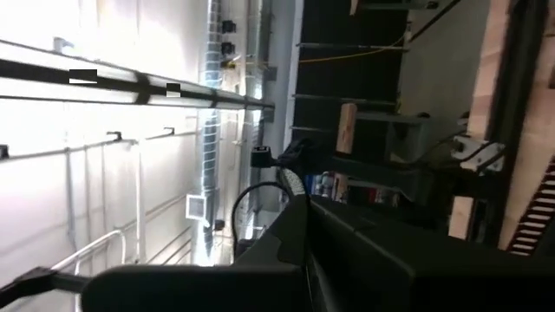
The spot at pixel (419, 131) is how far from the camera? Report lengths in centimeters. 241cm
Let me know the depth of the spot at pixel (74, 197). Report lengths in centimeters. 268cm
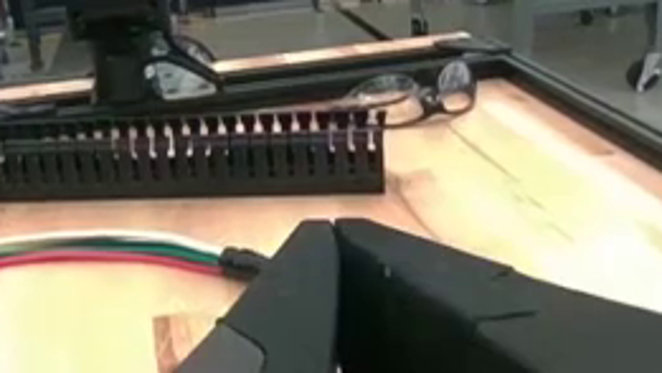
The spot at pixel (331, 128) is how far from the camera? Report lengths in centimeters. 61cm
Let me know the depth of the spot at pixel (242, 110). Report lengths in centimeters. 76cm
